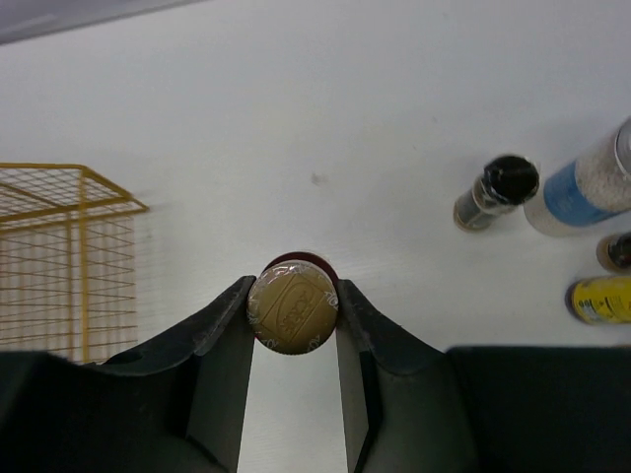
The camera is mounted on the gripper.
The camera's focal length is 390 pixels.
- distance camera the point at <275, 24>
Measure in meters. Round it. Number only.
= 0.46
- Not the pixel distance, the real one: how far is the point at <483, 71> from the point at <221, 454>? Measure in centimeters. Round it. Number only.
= 46
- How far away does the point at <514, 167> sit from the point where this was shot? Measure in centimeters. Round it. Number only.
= 29
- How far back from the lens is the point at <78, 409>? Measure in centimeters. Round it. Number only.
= 4
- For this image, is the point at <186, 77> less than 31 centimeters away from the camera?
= No.
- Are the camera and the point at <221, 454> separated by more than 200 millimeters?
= No.
